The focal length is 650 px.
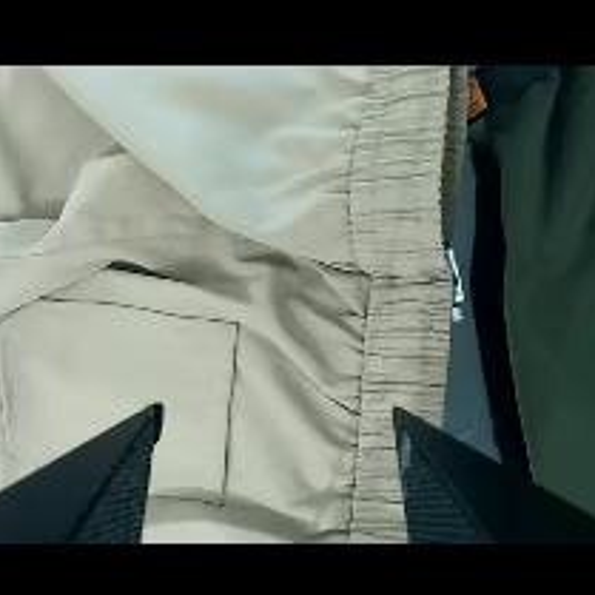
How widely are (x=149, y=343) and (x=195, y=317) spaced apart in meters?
0.035

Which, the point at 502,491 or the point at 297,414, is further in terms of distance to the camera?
the point at 297,414

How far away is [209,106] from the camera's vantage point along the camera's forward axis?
40.8 centimetres

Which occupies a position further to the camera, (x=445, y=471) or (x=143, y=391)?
(x=143, y=391)

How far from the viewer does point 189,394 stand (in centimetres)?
42.1

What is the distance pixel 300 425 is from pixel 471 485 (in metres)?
0.297

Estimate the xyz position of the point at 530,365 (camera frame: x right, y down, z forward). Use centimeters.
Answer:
(12.0, 3.6, 34.5)

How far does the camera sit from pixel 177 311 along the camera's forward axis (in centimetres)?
43.1

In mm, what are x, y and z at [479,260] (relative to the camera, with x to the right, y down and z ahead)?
(103, -21, 379)

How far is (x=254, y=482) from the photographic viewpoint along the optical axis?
0.414 meters

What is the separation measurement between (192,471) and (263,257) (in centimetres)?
14.6

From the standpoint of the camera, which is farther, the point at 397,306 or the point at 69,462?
the point at 397,306

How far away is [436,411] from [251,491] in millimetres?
129

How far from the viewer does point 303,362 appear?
0.415 meters

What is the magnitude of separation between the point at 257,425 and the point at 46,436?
0.483ft

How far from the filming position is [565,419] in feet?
1.124

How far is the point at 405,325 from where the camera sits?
0.392m

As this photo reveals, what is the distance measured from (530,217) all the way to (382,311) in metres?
0.097

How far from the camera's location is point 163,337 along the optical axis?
16.86 inches

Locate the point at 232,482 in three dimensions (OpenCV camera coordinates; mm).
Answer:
(-42, 120, 416)

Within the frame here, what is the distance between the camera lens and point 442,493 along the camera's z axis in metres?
0.132
